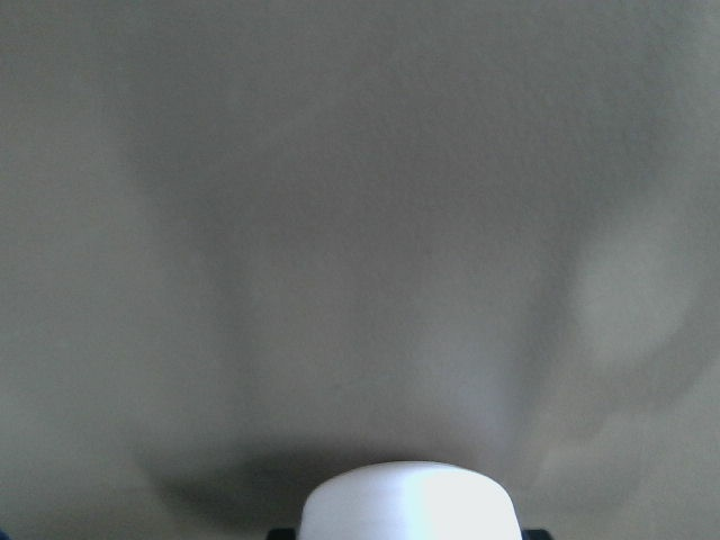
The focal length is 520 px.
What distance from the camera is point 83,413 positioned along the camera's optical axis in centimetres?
13.9

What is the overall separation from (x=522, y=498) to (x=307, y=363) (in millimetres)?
87

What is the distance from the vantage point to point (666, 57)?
0.071 m

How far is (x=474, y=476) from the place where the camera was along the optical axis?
0.133 meters

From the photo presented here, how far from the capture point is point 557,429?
13.2cm

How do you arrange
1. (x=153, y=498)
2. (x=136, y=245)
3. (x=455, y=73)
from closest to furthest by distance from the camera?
(x=455, y=73)
(x=136, y=245)
(x=153, y=498)

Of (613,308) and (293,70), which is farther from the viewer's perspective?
(613,308)

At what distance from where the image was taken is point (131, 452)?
15.1 cm

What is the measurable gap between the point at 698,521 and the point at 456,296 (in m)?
0.131

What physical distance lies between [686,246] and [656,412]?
0.053 metres

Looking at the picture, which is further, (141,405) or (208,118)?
(141,405)

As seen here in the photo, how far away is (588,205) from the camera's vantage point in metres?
0.087

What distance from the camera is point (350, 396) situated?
0.417ft

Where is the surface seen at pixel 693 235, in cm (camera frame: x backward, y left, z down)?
(-9.0, -5.8, -0.6)

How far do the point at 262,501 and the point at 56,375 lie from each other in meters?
0.077

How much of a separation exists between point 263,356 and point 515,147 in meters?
0.071

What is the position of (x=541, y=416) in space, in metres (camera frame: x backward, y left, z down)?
(-0.129, -0.045, 0.037)

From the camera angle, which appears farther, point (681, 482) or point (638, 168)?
point (681, 482)

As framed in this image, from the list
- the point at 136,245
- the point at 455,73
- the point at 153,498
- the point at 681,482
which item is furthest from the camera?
the point at 153,498

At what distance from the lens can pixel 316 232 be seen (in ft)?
0.307

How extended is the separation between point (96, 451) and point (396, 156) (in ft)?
0.427

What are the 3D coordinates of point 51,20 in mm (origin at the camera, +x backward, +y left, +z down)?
(-71, 43, -34)

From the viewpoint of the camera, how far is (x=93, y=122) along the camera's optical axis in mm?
81
